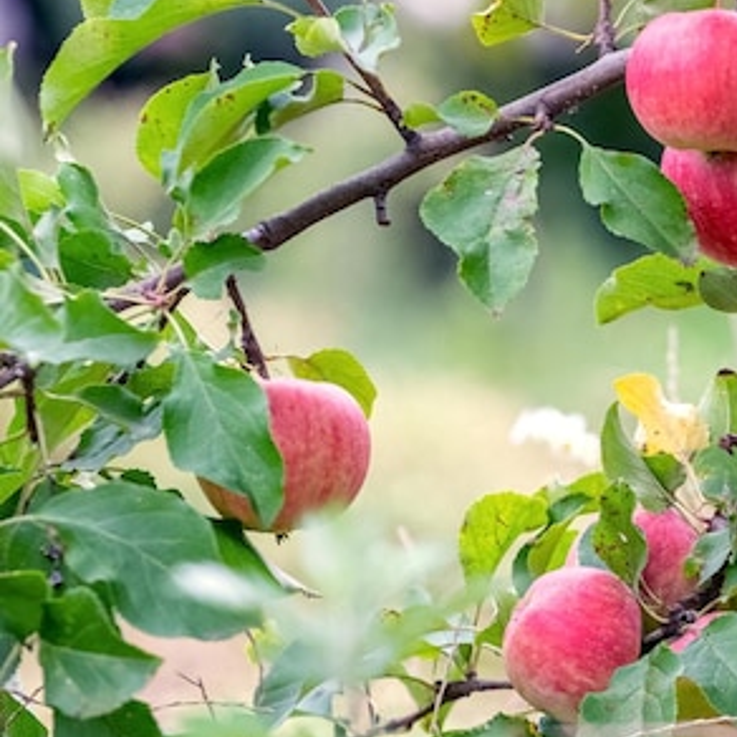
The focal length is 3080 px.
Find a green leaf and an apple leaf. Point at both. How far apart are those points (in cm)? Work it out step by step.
Green leaf: at (132, 34), depth ≈ 118.1 cm
Apple leaf: at (223, 432), depth ≈ 110.5 cm
Offset in the image plane ≈ 15.8 cm
Depth offset = 118.1 − 110.5 = 7.6 cm
Distance = √(offset in the image plane² + depth offset²) = √(15.8² + 7.6²) = 17.5 cm
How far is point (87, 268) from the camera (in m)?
1.18
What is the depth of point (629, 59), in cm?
120.8
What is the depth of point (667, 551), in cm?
127.3
